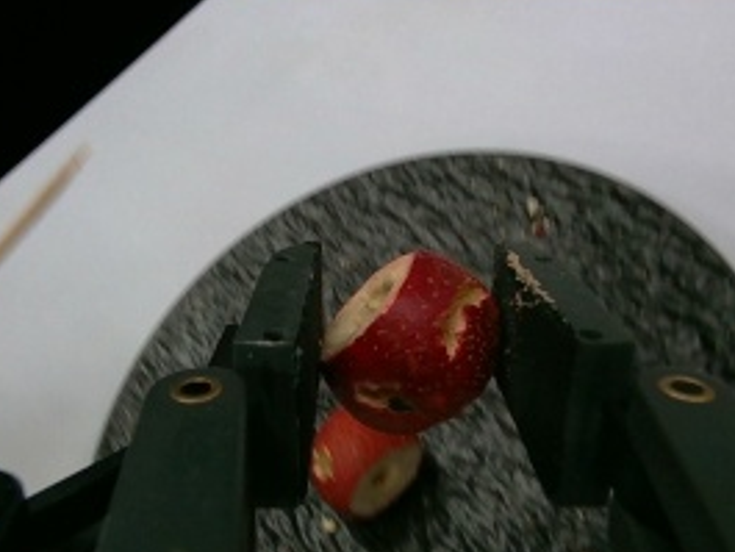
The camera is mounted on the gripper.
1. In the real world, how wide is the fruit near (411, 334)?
Probably around 2.8 cm.
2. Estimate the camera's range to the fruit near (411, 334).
Close to 9.0 cm.
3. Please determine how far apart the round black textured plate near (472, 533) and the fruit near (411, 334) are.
Best guess: 9.2 cm.
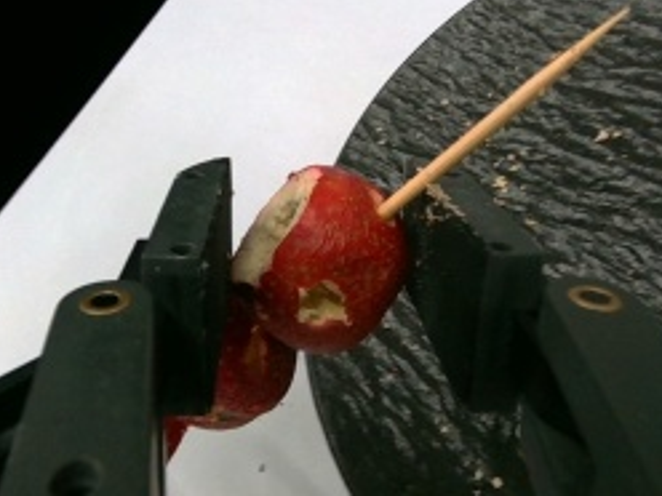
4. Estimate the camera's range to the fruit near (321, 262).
Close to 9.0 cm.
